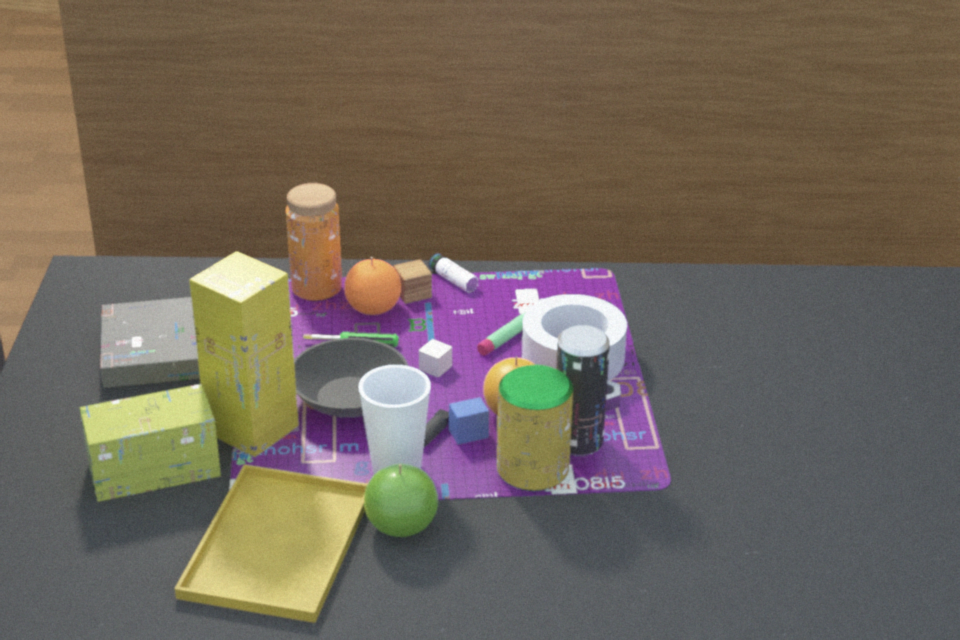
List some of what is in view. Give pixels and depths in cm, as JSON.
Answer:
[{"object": "block", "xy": [435, 358], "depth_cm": 175.6}, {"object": "can", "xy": [534, 427], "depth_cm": 155.6}]

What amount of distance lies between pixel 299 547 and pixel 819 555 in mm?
501

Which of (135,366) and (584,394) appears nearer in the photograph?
(584,394)

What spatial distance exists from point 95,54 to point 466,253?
567 mm

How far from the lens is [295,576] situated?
1495mm

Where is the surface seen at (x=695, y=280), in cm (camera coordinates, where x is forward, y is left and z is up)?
(194.4, -26.4, 4.8)

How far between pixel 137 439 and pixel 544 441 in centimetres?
40.1

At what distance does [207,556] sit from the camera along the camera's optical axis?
59.72 inches

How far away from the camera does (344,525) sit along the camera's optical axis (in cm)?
155.6

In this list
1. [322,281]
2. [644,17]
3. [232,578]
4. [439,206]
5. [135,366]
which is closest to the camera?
[232,578]

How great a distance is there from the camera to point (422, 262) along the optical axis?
1904 mm

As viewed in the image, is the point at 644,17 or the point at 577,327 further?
the point at 644,17

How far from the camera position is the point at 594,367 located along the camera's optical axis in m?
1.588

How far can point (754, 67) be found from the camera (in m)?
2.067

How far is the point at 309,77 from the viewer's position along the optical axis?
81.99 inches

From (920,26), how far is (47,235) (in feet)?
7.547

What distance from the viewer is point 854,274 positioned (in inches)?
77.08

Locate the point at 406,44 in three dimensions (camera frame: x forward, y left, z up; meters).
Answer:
(2.055, 0.095, 0.356)
